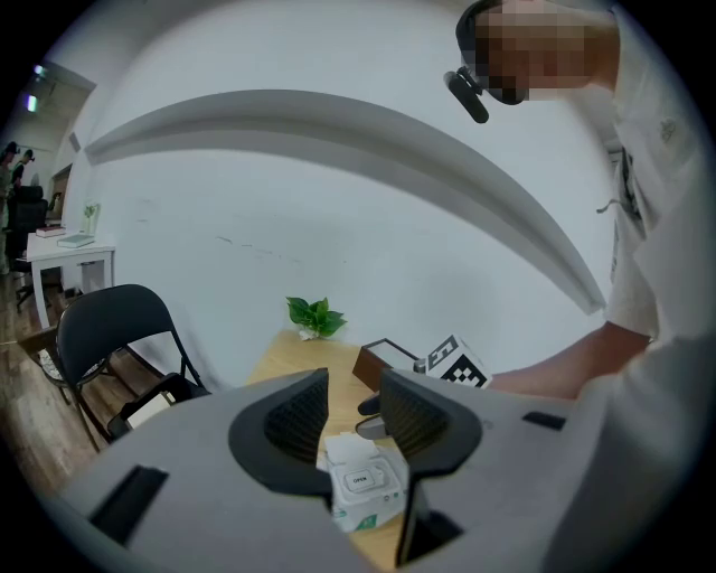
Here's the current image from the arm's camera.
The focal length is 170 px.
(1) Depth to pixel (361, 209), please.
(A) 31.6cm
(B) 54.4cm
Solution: (B)
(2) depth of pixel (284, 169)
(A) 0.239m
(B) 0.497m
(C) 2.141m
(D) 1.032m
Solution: (B)
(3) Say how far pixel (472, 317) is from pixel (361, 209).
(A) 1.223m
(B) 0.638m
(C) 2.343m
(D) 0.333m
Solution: (B)
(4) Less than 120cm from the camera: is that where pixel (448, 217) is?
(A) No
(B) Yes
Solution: (B)
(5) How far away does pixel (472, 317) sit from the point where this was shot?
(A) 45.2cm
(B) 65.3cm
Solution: (B)
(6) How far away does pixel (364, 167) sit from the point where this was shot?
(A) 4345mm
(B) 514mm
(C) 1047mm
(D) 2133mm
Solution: (B)
